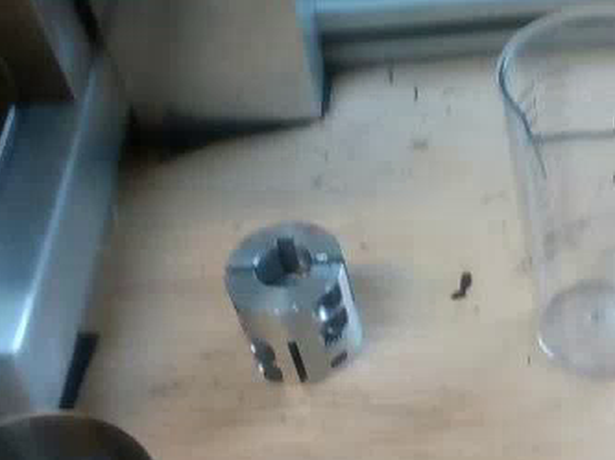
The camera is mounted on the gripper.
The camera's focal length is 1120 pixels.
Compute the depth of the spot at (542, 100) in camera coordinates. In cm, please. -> 32.9 cm.
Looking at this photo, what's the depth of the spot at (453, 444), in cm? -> 36.2 cm.
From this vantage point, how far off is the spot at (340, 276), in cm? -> 37.3 cm.
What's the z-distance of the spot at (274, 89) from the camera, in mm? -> 475 mm.
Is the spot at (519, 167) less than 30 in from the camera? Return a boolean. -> True
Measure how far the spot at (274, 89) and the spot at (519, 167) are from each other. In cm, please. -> 18.5 cm.
